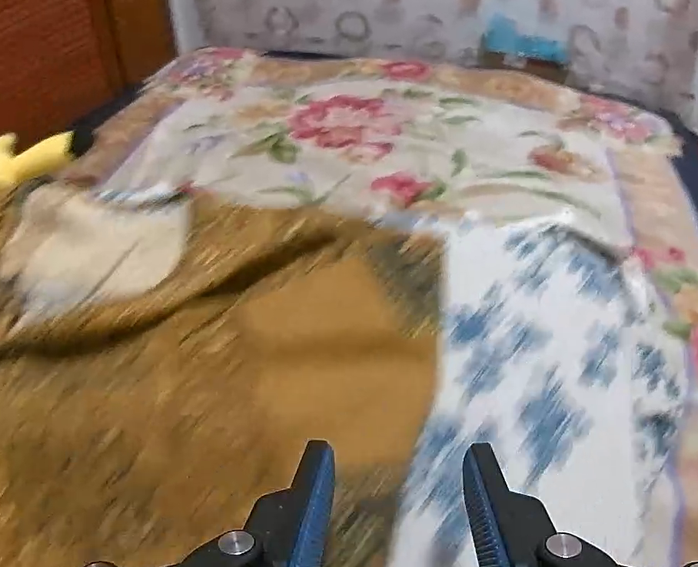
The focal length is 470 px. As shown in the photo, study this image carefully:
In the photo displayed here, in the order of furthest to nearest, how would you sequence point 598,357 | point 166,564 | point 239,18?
point 239,18, point 598,357, point 166,564

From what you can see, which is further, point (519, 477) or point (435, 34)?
point (435, 34)

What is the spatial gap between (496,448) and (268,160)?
0.789m

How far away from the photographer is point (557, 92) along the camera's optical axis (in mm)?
1058

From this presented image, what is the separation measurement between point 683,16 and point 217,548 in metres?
2.003

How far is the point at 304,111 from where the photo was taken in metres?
1.030

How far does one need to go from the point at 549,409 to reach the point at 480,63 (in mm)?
1666

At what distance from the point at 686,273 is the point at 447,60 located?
149.0 centimetres

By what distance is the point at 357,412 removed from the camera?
176mm

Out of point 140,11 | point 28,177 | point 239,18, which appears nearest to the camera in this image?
point 28,177

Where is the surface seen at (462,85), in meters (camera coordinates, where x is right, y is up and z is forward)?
(0.271, 0.503, 1.093)

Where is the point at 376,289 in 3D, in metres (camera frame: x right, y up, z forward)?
(0.012, -0.003, 0.215)

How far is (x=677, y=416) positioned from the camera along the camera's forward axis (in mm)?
395

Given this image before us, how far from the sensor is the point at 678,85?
55.49 inches

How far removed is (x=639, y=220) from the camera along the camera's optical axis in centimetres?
70.7

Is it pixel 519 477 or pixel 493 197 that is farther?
pixel 493 197

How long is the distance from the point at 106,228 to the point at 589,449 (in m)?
0.296

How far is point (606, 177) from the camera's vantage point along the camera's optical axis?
0.810m

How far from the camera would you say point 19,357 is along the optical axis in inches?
7.61

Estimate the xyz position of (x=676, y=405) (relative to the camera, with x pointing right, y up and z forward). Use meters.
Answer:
(0.350, -0.124, 0.408)

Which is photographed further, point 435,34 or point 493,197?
point 435,34

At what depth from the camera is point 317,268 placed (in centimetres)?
22.4

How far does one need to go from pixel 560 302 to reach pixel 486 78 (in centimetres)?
108.0
